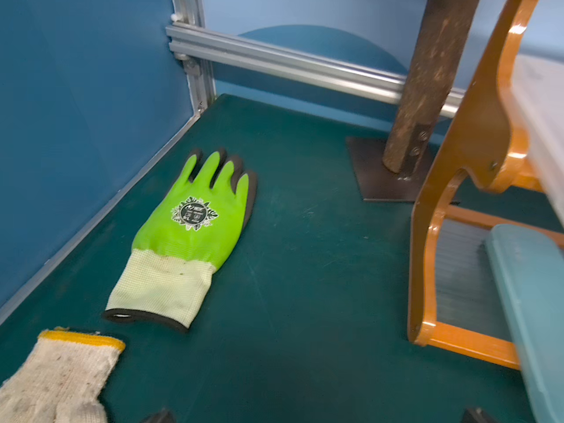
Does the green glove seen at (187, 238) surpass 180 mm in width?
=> No
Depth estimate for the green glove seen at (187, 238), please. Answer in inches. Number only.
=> 11.1
